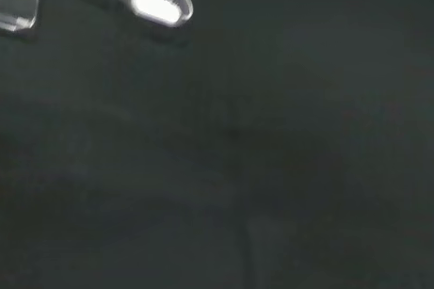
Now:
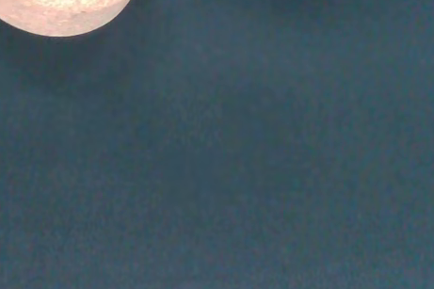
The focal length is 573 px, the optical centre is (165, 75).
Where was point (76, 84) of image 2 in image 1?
out of view
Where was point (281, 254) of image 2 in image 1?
out of view
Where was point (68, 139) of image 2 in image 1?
out of view
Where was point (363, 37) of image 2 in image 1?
[153, 258]
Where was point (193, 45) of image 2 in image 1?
[6, 274]
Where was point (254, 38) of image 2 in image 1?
[60, 264]
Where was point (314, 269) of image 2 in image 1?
out of view
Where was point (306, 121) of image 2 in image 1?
out of view
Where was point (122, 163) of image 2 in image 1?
out of view
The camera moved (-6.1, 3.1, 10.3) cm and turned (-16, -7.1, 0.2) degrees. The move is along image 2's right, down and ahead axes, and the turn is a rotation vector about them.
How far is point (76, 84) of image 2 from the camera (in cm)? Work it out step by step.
Match in image 1: out of view, so can't triangulate
Estimated depth: about 23.9 cm
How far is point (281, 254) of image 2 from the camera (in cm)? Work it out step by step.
Match in image 1: out of view, so can't triangulate
Estimated depth: about 24.9 cm
